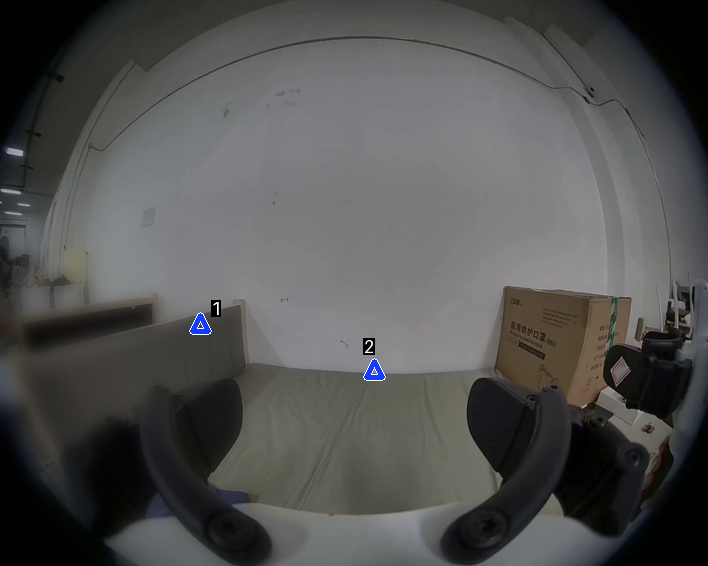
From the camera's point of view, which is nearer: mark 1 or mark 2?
mark 1
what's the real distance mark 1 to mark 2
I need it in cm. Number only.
89.6
